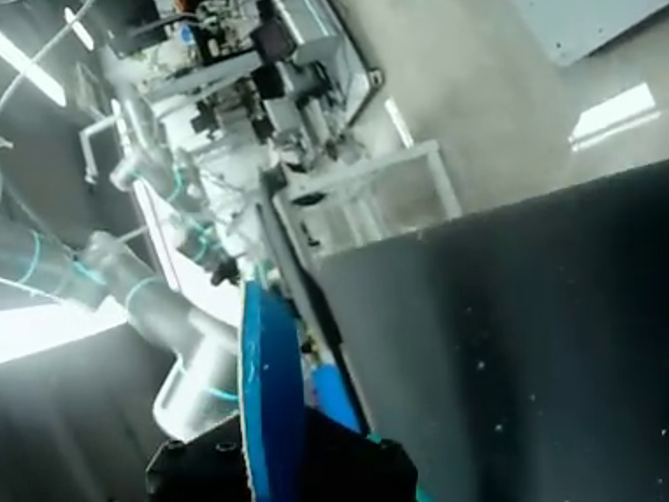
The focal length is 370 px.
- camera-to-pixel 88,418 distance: 2.69m
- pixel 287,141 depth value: 3.36m
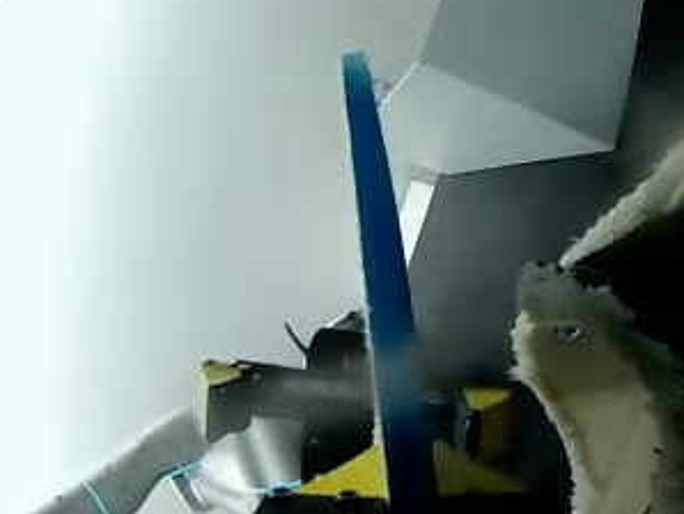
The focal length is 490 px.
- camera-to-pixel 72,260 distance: 1.50m
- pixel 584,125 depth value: 0.27m
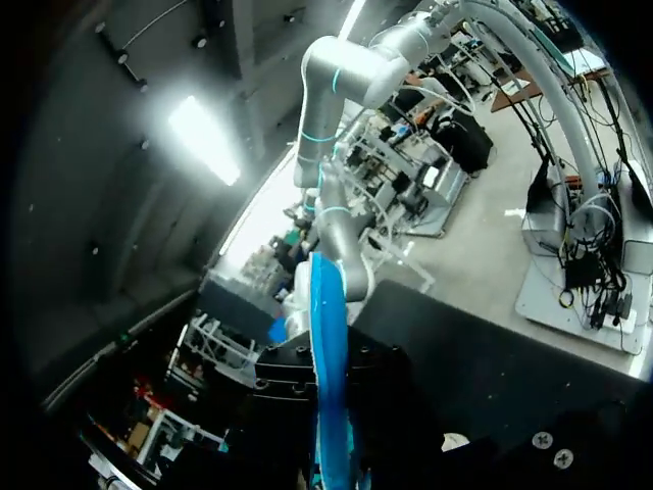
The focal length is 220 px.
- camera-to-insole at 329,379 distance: 0.08m
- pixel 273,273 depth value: 5.01m
